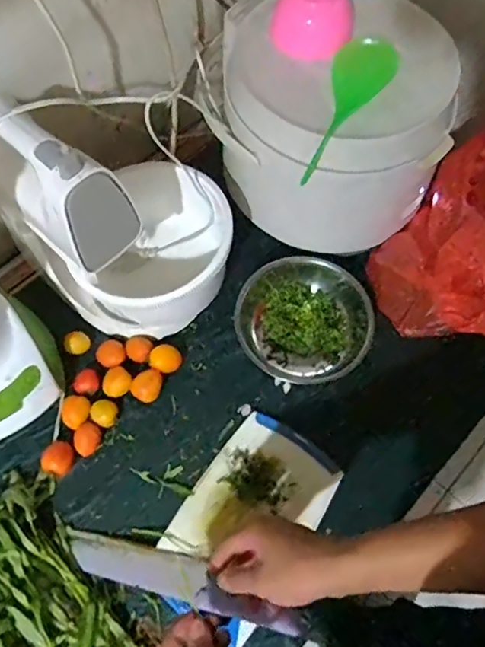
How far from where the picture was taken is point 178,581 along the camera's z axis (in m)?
0.629

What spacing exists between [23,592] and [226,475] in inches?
10.04

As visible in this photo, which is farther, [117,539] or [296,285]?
[296,285]

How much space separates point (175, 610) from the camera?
0.624m

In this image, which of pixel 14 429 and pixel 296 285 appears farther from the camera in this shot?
pixel 296 285

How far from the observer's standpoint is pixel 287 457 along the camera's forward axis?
0.695 metres

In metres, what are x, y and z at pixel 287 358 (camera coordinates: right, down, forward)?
(0.062, 0.047, 0.755)

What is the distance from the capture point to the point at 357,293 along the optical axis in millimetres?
752

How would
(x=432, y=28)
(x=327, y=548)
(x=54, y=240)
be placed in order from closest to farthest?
1. (x=327, y=548)
2. (x=54, y=240)
3. (x=432, y=28)

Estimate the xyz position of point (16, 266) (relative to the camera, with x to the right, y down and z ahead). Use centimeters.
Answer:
(-34.0, -8.7, 81.3)

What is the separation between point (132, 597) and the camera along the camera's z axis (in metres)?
0.640

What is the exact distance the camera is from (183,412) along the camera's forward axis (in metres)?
0.731

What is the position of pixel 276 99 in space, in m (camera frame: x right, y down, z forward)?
(0.040, -0.260, 0.617)

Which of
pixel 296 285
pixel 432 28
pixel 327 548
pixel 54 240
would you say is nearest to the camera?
pixel 327 548

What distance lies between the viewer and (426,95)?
0.642 m

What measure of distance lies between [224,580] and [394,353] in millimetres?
360

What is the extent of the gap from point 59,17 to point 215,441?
553 millimetres

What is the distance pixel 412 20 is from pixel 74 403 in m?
0.647

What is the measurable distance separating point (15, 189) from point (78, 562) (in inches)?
17.03

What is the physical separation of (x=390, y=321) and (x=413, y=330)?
0.112ft

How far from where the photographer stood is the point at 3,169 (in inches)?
22.97

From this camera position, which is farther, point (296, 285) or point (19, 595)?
point (296, 285)

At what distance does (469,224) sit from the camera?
2.022ft
